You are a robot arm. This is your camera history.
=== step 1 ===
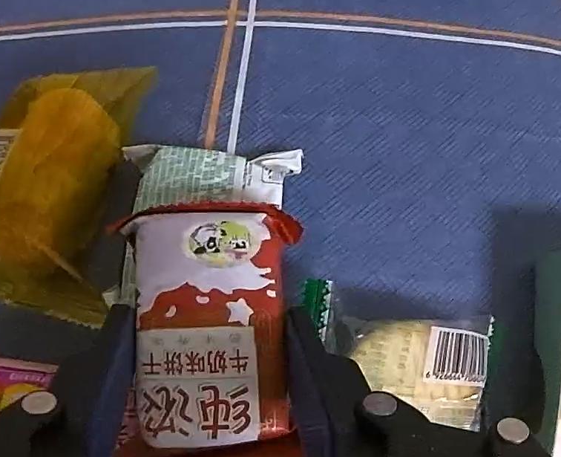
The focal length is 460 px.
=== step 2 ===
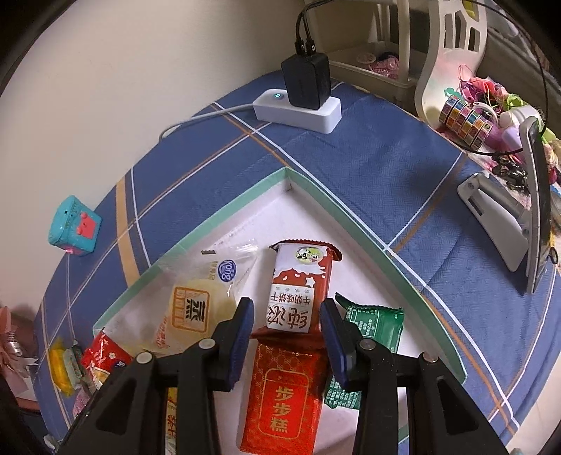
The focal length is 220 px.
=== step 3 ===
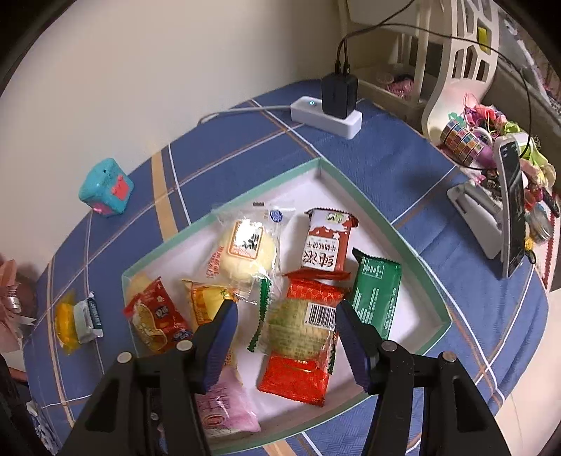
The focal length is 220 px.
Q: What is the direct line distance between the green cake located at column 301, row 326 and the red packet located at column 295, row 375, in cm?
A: I'd say 5.2 cm.
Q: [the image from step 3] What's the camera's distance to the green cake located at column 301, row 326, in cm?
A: About 15.9 cm from the camera.
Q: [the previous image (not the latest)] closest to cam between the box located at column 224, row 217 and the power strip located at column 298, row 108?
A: The box is the nearer one.
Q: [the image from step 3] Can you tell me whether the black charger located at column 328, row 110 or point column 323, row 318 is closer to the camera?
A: The nearer one is point column 323, row 318.
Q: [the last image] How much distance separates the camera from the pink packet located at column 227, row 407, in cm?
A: Estimated at 12.9 cm.
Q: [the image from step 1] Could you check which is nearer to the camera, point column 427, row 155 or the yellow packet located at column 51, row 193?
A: The yellow packet located at column 51, row 193, I think.
